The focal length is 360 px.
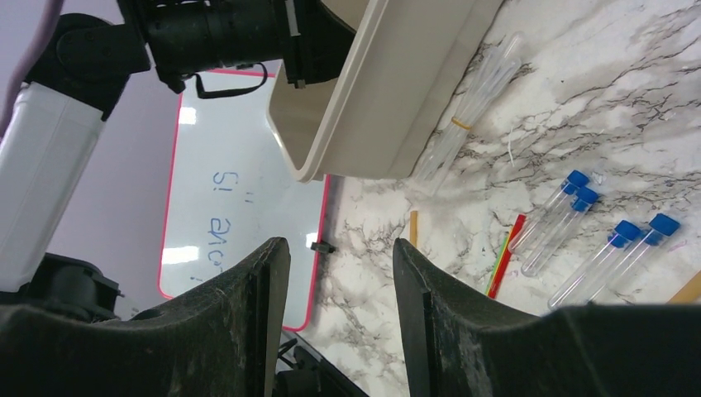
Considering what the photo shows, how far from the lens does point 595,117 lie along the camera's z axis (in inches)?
10.60

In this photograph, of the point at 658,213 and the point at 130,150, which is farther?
the point at 130,150

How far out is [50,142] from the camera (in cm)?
28.1

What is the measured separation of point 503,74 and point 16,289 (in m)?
0.48

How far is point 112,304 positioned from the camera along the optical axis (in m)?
0.38

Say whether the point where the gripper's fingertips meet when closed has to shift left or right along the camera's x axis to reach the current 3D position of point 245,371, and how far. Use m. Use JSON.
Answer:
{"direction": "left", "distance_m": 0.022}

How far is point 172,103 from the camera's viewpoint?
0.71m

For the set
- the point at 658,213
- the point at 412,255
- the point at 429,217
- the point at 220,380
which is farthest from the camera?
the point at 429,217

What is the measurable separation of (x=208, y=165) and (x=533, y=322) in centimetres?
65.1

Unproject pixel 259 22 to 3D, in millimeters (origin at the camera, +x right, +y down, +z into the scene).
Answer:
(-79, -150, 300)

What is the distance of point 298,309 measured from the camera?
597 mm

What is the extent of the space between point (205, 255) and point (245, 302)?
23.38 inches

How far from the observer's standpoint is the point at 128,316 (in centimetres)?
38.5

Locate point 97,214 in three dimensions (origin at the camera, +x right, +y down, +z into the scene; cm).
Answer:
(-47.1, 2.6, 65.6)

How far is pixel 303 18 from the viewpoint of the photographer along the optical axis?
0.997 feet

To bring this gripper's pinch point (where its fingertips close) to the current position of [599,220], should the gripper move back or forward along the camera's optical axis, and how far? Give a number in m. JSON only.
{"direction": "forward", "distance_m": 0.108}

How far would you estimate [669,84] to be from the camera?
23.3 cm

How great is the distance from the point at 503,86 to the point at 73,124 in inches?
14.83

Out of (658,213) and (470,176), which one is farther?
(470,176)

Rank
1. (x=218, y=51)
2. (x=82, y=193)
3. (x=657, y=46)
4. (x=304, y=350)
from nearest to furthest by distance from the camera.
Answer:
(x=657, y=46) < (x=218, y=51) < (x=304, y=350) < (x=82, y=193)

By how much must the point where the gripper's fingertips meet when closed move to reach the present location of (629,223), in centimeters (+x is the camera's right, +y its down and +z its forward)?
(18.8, -0.4, 8.5)

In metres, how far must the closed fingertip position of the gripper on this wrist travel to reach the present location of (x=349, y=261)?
0.40

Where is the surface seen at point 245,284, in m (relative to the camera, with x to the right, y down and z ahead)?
(-0.028, 0.022, 0.096)

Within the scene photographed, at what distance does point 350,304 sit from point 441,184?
234 millimetres

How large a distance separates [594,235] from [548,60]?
0.15 meters

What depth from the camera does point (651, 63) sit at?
0.24 metres

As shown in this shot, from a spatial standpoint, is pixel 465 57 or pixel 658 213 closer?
pixel 658 213
